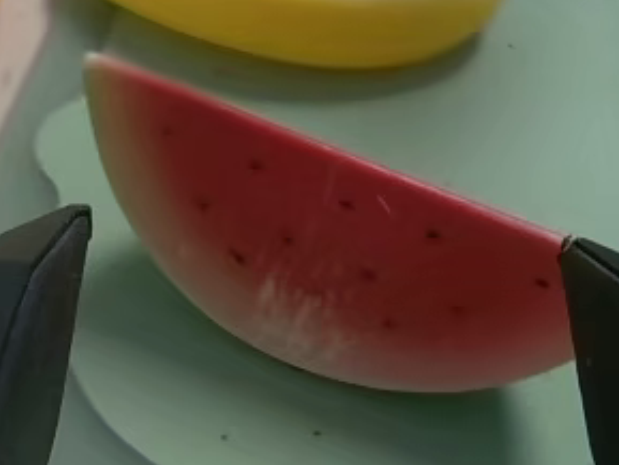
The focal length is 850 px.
The range from the camera to the point at (450,146) is 270 millimeters.
The range from the camera to the point at (423,121) is 276 millimeters.
The distance from the camera to the point at (309,157) is 179 millimeters.
From the point at (183,136) to the point at (118,243) it is 63 millimeters.
